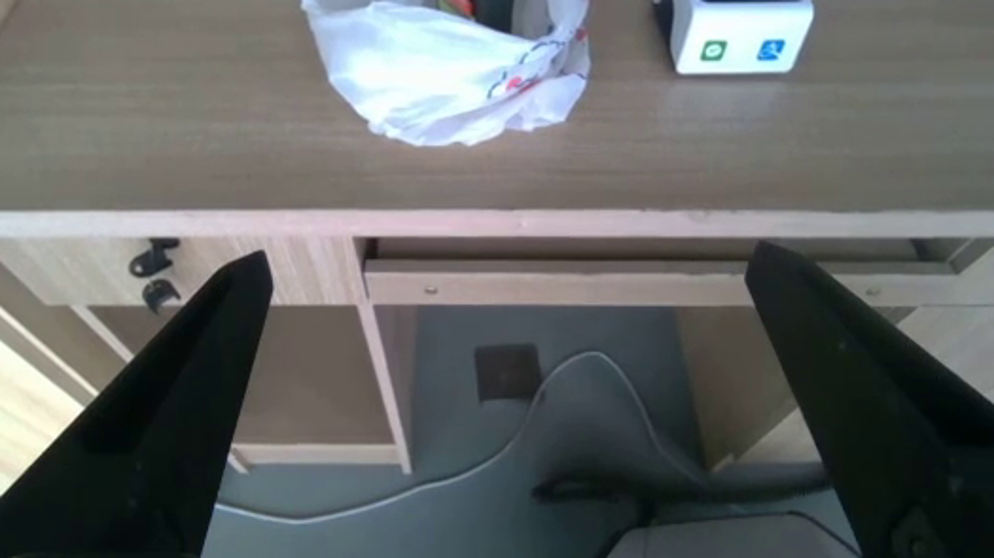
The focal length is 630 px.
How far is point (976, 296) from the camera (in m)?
0.55
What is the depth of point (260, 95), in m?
0.48
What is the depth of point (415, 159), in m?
0.45
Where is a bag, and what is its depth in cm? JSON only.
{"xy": [445, 82], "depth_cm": 41.4}
